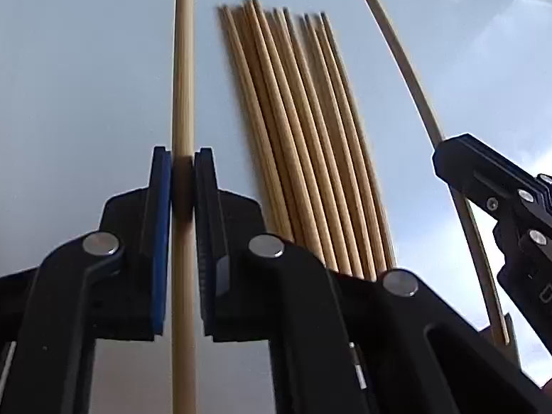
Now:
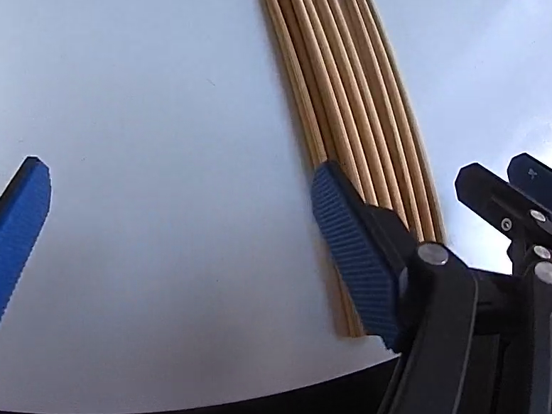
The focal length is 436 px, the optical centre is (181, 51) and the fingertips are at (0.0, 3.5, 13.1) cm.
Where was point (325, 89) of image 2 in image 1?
[290, 157]
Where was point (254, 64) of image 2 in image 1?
[223, 130]
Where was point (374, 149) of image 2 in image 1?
[336, 217]
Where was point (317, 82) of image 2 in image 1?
[283, 149]
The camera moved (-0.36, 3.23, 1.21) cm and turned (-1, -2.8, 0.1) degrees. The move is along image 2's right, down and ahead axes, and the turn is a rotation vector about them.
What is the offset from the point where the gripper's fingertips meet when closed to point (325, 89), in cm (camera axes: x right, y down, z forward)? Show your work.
Match in image 1: (290, 157)
Lens distortion: small
With the camera's turn undone = (290, 157) rotated by (1, 2.8, -0.1) degrees = (313, 150)
Shift in y = 150 - 89 = 61 px
Pixels from centre = 150 - 51 = 99 px
Depth = (focal length * move down - pixels from centre * move ahead) / shift = (436 * 3.23 - 99 * 1.21) / 61 = (1408.28 - 119.79) / 61 = 1288.49 / 61 = 21.1 cm
Right of the camera ~ 7.2 cm
Down from the camera ~ 1.9 cm
From the fingertips = (right, down, depth) - fingertips = (7.2, 1.9, 21.1) - (0.0, 3.5, 13.1) = (7.2, -1.6, 8.0) cm
Between the fingers? no
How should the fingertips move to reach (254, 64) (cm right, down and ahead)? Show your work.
Match in image 1: (223, 130)
Lens distortion: small
With the camera's turn undone = (223, 130) rotated by (1, 2.8, -0.1) degrees = (245, 123)
Shift in y = 123 - 64 = 59 px
Pixels from centre = 123 - 51 = 72 px
Depth = (focal length * move down - pixels from centre * move ahead) / shift = (436 * 3.23 - 72 * 1.21) / 59 = (1408.28 - 87.12) / 59 = 1321.16 / 59 = 22.4 cm
Right of the camera = (x - centre x) * depth / focal length = (254 - 181) * 22.4 / 436 = 3.8 cm
Down from the camera = (y - centre y) * depth / focal length = (64 - 51) * 22.4 / 436 = 0.7 cm
From the fingertips = (right, down, depth) - fingertips = (3.8, 0.7, 22.4) - (0.0, 3.5, 13.1) = (3.8, -2.8, 9.3) cm
Between the fingers? no
